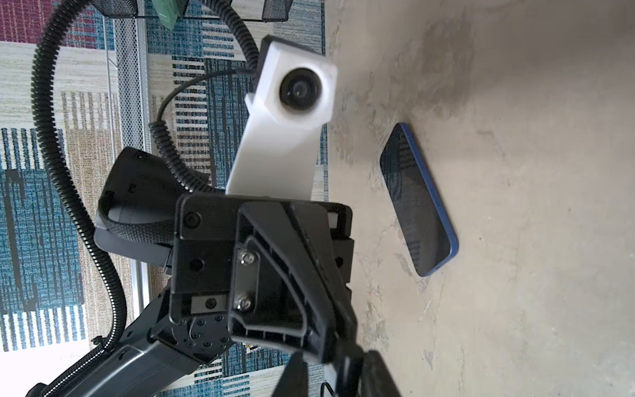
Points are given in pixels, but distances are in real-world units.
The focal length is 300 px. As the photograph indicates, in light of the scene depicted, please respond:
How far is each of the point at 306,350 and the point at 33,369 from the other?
809 millimetres

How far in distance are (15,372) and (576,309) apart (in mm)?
909

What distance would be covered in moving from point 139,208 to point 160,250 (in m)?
0.038

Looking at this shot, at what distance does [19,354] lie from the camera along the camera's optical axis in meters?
0.625

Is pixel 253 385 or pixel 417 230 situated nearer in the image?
pixel 417 230

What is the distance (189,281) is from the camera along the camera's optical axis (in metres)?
0.165

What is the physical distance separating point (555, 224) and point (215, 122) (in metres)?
0.637

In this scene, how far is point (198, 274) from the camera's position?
167mm

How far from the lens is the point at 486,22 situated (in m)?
0.220

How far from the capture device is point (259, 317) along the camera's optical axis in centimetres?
14.8

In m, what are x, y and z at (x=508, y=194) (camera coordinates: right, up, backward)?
(0.136, 0.003, -0.209)

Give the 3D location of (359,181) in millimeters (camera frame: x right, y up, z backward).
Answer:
(69, 26, -486)

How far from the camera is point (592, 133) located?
0.153 m

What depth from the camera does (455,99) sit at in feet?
0.842

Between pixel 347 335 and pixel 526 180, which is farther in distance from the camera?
pixel 526 180

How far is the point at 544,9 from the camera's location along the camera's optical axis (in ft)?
0.577

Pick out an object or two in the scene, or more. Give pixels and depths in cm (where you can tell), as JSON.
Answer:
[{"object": "black plug", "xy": [346, 382]}, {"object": "blue phone", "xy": [417, 202], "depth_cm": 31.2}]

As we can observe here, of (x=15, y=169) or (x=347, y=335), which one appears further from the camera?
(x=15, y=169)
